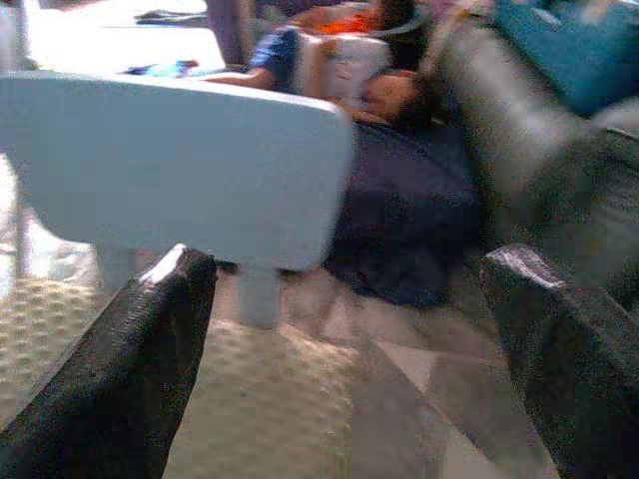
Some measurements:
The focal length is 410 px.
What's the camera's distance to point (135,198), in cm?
42.5 cm
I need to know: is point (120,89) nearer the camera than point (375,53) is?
Yes
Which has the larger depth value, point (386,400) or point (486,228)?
Point (486,228)
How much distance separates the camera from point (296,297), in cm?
96.0 cm
